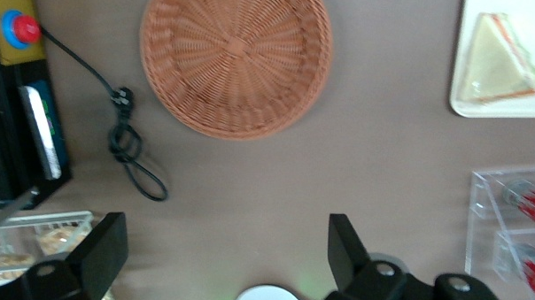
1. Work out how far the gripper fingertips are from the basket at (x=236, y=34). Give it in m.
0.431
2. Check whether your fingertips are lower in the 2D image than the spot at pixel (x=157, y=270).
no
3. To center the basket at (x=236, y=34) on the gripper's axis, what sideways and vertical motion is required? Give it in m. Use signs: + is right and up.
(-0.016, 0.107)
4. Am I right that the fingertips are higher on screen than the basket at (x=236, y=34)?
no
